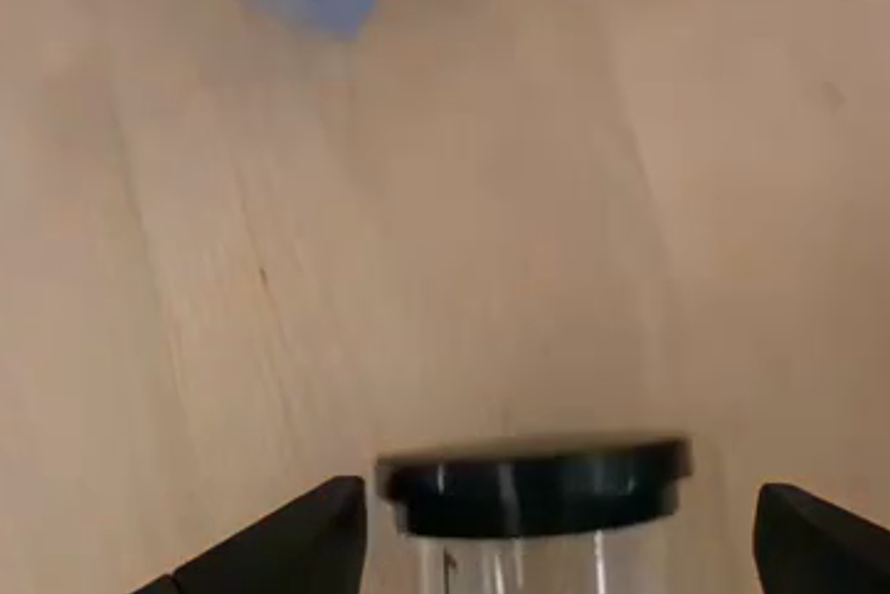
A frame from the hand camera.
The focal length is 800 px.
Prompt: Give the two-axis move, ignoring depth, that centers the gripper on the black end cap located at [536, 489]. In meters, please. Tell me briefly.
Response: About 0.004m to the left and 0.009m up.

